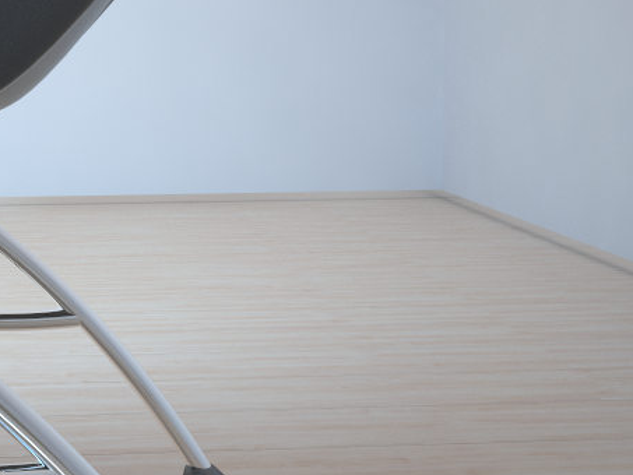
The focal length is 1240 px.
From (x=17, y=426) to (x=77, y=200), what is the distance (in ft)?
16.0

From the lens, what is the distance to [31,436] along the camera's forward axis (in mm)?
1178

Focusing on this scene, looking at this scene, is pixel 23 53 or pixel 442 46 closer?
pixel 23 53

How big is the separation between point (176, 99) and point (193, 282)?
89.1 inches

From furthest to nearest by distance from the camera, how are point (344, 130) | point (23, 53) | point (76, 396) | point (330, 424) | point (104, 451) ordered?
point (344, 130)
point (76, 396)
point (330, 424)
point (104, 451)
point (23, 53)

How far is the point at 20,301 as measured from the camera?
356 centimetres

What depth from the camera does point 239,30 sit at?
5979 millimetres

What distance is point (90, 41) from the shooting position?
5.86m

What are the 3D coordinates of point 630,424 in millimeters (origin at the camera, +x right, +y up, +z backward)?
(593, -354, -2456)

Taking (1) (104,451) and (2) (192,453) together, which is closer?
(2) (192,453)

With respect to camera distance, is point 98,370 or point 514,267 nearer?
point 98,370

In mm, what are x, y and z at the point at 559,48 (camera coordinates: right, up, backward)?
(889, 699, -4674)

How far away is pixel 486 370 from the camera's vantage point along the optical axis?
9.32 ft

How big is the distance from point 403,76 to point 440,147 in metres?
0.40

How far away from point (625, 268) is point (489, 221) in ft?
4.11

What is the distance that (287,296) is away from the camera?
3.67 metres

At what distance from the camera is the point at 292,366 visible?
9.34 feet

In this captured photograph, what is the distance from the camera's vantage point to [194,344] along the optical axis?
3.05 metres

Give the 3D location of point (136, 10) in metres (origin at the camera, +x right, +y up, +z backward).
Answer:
(-0.86, 1.09, -5.88)

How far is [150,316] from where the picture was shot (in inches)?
133

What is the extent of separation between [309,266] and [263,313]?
80 centimetres

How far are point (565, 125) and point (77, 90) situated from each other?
2.41 metres

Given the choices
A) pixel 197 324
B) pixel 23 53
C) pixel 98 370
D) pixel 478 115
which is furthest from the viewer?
pixel 478 115
